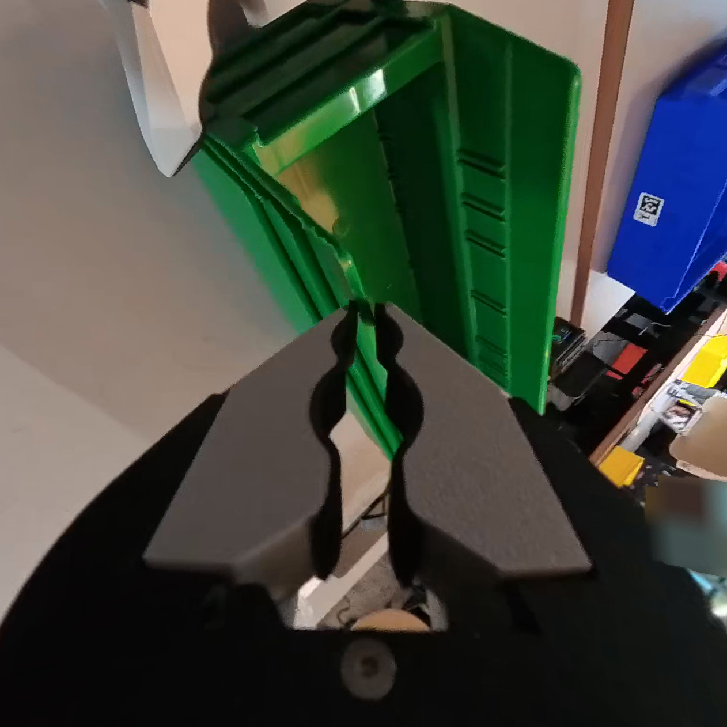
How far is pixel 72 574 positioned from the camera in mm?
64

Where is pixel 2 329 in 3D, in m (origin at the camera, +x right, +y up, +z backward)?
(-0.173, 0.017, -0.224)

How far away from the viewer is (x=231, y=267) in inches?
11.21

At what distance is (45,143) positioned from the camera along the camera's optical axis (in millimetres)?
194

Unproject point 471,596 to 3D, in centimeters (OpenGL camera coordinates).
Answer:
(1.6, -3.4, -6.8)

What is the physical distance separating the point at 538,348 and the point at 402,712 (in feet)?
0.80

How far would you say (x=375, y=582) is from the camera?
3.23 metres

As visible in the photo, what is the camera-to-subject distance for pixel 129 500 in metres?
0.07

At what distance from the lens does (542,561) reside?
0.07 metres

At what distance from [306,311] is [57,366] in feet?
0.50

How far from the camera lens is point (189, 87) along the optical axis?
0.448ft

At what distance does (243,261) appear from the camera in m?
0.29

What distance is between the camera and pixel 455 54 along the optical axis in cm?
17.0

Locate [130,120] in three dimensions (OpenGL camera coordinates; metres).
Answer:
(-0.106, 0.111, -0.209)

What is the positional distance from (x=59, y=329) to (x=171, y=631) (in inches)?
9.12
